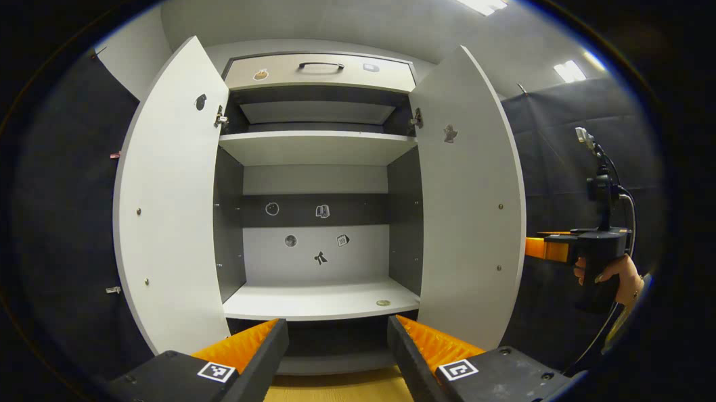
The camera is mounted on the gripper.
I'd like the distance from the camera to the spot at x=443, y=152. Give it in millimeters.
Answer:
about 402 mm
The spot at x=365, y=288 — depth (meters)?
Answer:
about 0.591 m
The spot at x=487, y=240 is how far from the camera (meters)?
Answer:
about 0.286 m
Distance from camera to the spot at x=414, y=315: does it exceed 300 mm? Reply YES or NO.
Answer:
YES
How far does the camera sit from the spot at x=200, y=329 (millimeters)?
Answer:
about 240 mm
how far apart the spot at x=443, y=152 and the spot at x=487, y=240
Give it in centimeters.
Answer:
about 21.2 cm
